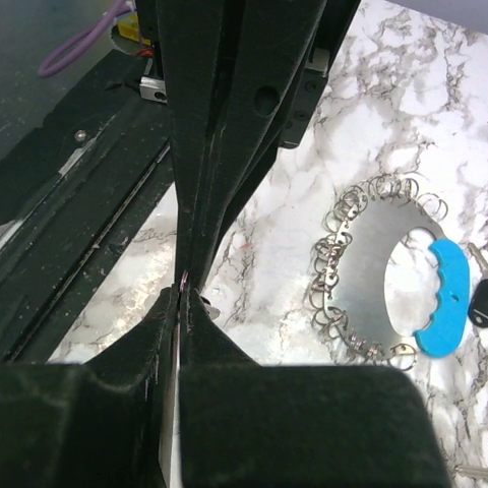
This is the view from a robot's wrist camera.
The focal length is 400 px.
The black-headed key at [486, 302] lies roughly 32.2 cm from the fingertips.
